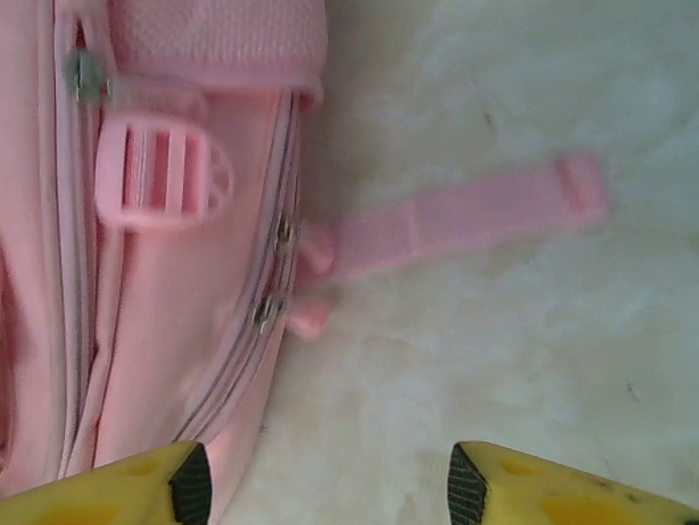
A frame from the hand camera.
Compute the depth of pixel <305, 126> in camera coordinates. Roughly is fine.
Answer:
Roughly 24 centimeters.
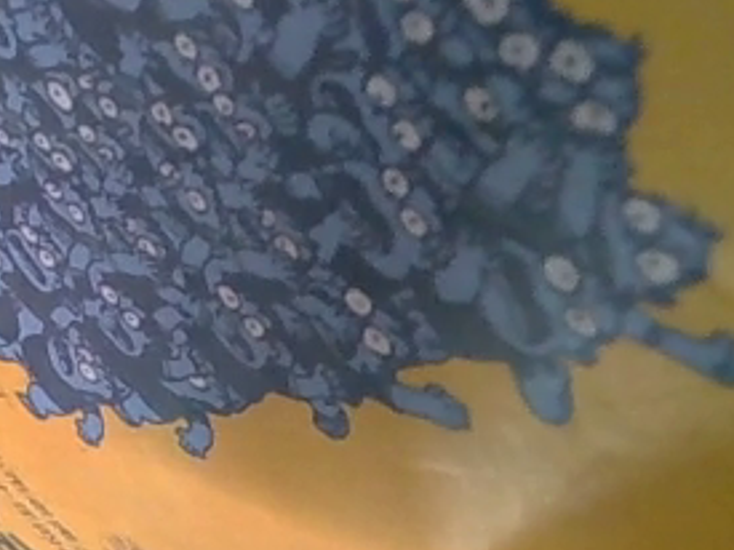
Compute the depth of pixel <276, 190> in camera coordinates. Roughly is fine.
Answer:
Roughly 7 centimeters.
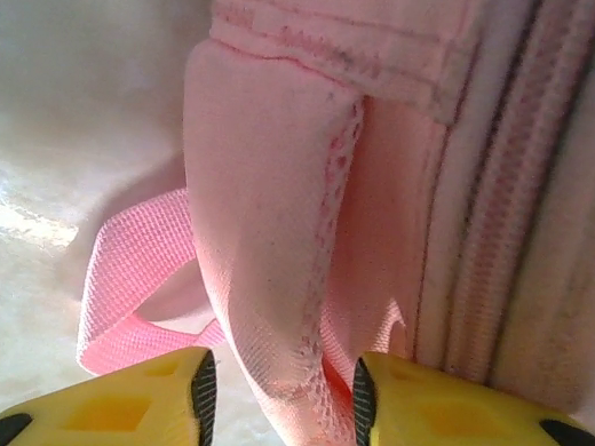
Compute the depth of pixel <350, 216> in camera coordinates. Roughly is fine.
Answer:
Roughly 9 centimeters.
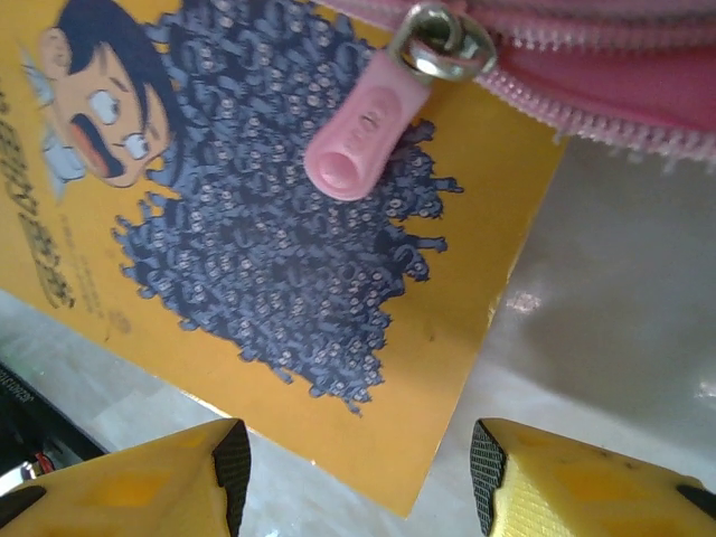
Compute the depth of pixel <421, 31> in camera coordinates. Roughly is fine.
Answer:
Roughly 6 centimeters.
